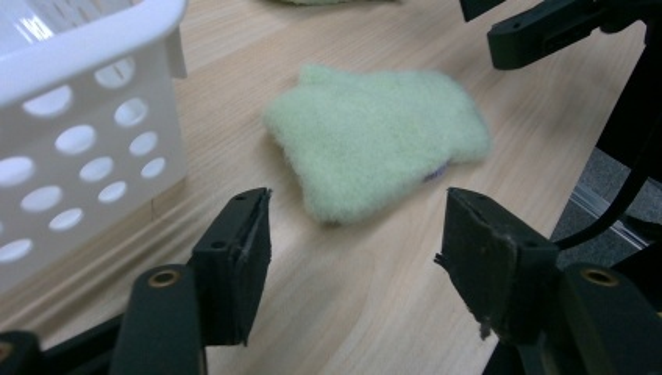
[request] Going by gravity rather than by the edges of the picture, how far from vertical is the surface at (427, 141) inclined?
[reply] 83 degrees
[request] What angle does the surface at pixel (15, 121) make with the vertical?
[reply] 7 degrees
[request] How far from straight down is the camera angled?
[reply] 32 degrees
